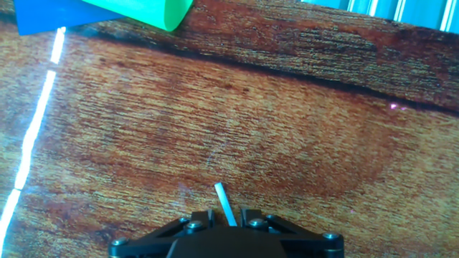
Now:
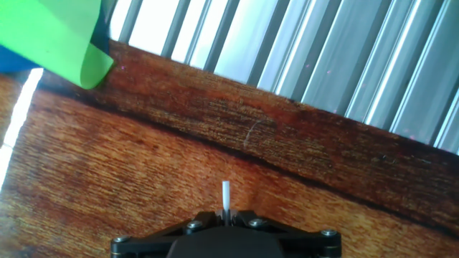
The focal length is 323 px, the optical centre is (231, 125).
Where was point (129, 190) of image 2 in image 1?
[222, 142]
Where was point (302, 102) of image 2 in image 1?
[400, 21]
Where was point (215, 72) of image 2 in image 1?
[303, 1]
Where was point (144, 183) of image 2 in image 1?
[238, 131]
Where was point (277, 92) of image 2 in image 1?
[372, 14]
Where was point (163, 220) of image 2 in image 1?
[263, 169]
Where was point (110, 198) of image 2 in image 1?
[201, 153]
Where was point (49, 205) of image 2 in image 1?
[130, 171]
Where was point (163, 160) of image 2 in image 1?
[255, 103]
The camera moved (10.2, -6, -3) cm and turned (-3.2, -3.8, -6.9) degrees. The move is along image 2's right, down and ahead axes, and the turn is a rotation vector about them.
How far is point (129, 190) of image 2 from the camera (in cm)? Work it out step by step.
Match in image 1: (222, 142)
Lens distortion: small
Corrected for the turn = (222, 142) rotated by (3.2, 3.8, 6.9) degrees = (242, 124)
Disparity in x = 242 − 129 = 113 px
Pixels from centre = 242 − 231 = 11 px
Depth = (focal length × move right − pixels from centre × move ahead) / disparity = (323 × 10.2 − 11 × (-3)) / 113 = (3294.6 − (-33)) / 113 = 3327.6 / 113 = 29.4 cm
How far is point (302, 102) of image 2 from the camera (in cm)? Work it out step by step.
Match in image 1: (400, 21)
Lens distortion: small
Corrected for the turn = (400, 21) rotated by (3.2, 3.8, 6.9) degrees = (445, 20)
Disparity in x = 445 − 302 = 143 px
Pixels from centre = 445 − 231 = 214 px
Depth = (focal length × move right − pixels from centre × move ahead) / disparity = (323 × 10.2 − 214 × (-3)) / 143 = (3294.6 − (-642)) / 143 = 3936.6 / 143 = 27.5 cm
